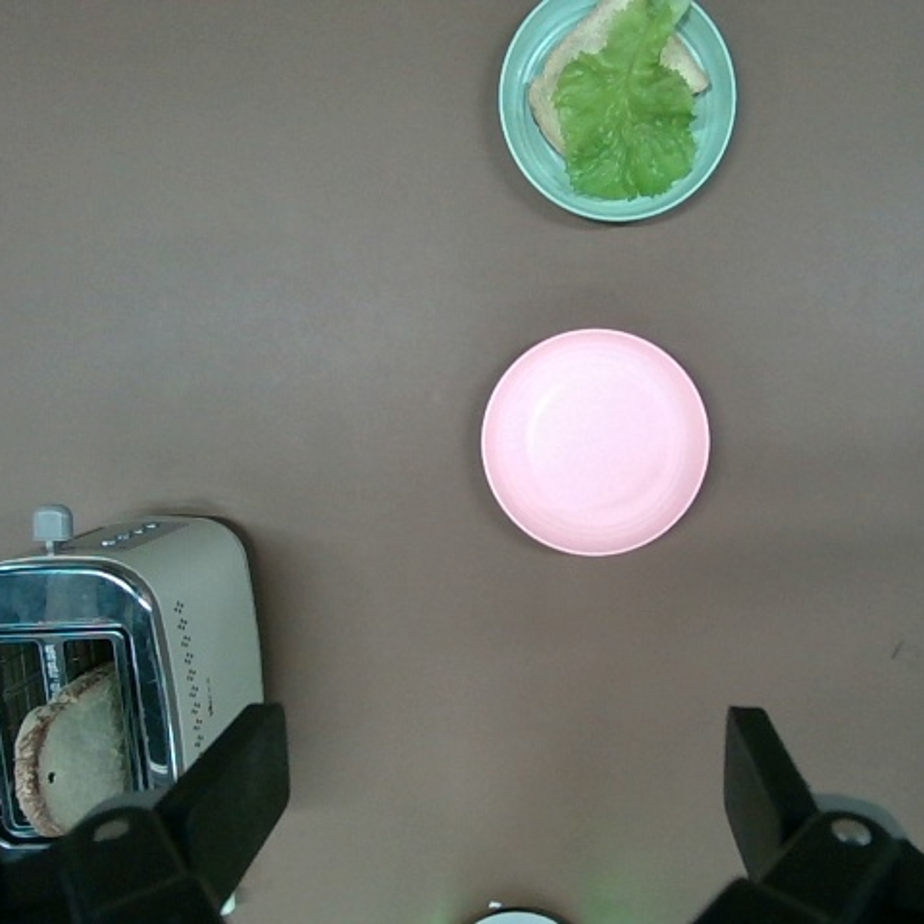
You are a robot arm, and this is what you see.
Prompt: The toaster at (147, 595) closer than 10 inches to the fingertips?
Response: no

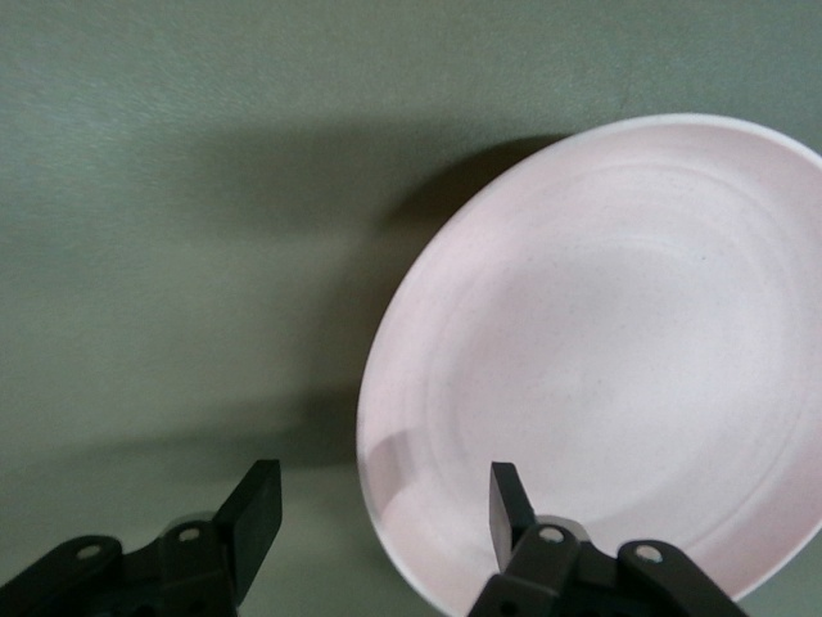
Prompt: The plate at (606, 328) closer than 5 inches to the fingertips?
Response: yes

